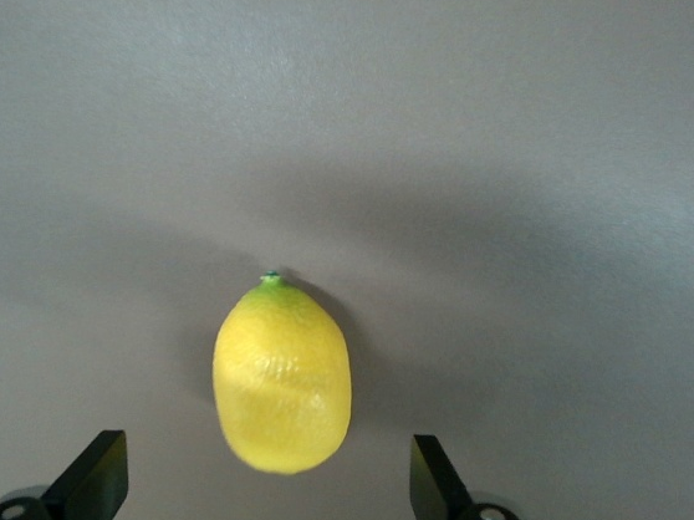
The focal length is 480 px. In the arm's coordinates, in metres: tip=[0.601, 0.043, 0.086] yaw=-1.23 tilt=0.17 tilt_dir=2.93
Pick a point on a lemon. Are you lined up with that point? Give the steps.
Lemon: pixel (281, 375)
Spot straight below the gripper: (281, 411)
Offset right in the picture ~ 0.001 m
Offset up in the picture ~ 0.015 m
Picture right, in the arm's axes = (cos(yaw), sin(yaw)) = (cos(-1.23), sin(-1.23)) = (0.334, -0.942)
Picture up, in the arm's axes = (-sin(yaw), cos(yaw)) = (0.942, 0.334)
Move = offset right * picture right + offset up * picture up = 0.001 * (0.334, -0.942) + 0.015 * (0.942, 0.334) = (0.014, 0.004) m
Target = tip + move = (0.601, 0.043) + (0.014, 0.004) = (0.615, 0.047) m
Distance to move = sqrt(0.014**2 + 0.004**2) = 0.015 m
Lined up (within 0.02 m)? 0.015 < 0.02, so yes
